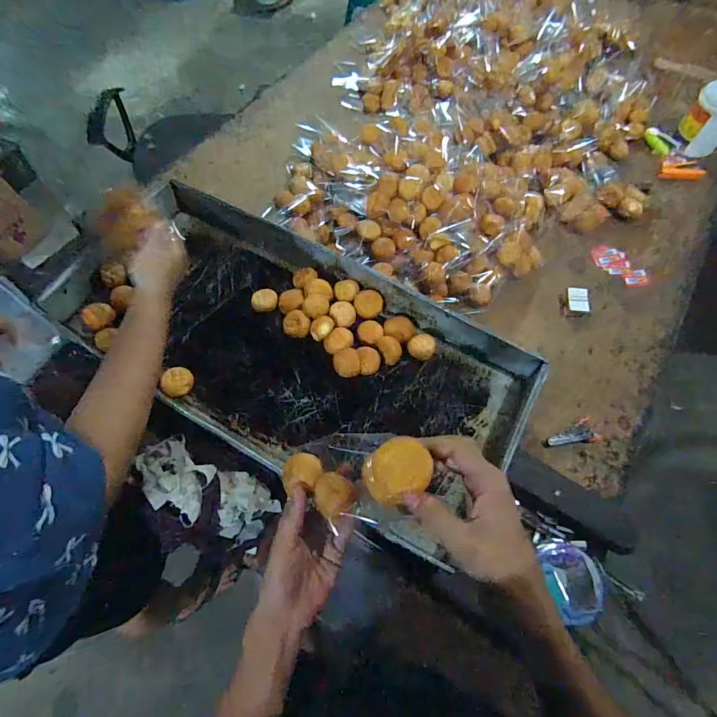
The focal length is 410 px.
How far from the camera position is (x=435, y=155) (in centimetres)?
89.0

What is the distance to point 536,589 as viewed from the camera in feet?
1.06

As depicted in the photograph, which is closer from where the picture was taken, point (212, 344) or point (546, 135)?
point (212, 344)

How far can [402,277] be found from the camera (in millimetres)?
857

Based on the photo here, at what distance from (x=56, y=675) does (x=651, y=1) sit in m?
2.71

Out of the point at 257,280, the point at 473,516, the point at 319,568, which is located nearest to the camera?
the point at 473,516

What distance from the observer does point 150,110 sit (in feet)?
6.93

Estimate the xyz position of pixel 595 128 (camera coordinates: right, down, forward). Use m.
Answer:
(0.575, -0.558, 0.997)

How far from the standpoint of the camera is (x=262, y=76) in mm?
2259

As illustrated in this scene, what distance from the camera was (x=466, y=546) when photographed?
1.089 ft

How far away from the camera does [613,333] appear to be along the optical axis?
0.81m

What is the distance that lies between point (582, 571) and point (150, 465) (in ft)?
2.07

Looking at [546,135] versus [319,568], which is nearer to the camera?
[319,568]

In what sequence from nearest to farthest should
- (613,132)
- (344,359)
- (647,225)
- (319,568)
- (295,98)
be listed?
(319,568) → (344,359) → (647,225) → (613,132) → (295,98)

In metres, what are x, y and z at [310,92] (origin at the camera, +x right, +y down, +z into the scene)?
(-0.138, -0.769, 1.187)

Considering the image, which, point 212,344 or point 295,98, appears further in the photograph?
point 295,98

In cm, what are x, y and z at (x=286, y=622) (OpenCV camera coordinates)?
(-7.1, 26.0, 40.4)

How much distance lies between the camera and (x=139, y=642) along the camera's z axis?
1214 mm

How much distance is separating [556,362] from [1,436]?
0.83 metres

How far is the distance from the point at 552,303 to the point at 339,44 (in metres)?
1.05

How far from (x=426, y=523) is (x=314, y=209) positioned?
776mm

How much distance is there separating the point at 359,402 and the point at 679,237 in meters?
0.82

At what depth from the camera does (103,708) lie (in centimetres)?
118.3
